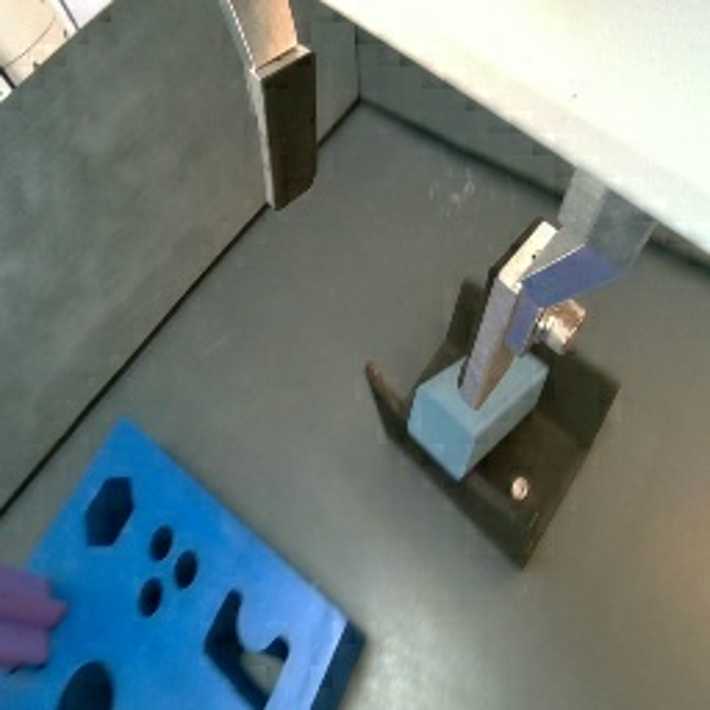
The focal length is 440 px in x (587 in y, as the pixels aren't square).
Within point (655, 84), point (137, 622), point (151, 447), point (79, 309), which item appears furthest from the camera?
point (79, 309)

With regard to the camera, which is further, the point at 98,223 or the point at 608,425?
the point at 98,223

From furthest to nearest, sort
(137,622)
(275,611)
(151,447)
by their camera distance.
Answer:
(151,447) > (137,622) > (275,611)

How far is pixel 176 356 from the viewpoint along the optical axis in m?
0.440

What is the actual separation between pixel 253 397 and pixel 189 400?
0.067 metres

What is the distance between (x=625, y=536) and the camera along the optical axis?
0.271 metres

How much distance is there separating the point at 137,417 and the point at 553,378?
1.208 feet

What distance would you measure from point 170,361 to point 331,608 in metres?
0.273

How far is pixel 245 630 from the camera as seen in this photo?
25.9 cm

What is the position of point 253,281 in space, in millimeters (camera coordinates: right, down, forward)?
(-97, -60, 454)

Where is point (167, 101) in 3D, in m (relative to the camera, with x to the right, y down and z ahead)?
(-0.186, -0.201, 0.448)

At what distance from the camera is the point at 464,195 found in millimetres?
425

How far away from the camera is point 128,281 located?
444mm

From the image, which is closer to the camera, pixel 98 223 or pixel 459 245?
pixel 459 245

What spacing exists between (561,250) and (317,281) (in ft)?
1.125

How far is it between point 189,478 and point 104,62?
13.12 inches

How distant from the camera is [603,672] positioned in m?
0.246

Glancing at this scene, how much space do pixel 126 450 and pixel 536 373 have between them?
1.018ft

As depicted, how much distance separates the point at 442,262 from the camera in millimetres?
399

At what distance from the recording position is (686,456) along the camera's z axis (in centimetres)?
28.0

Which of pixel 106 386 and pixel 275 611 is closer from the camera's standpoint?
pixel 275 611

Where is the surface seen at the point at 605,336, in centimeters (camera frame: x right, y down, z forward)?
(19.7, -1.2, 32.8)

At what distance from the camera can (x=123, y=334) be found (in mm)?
444
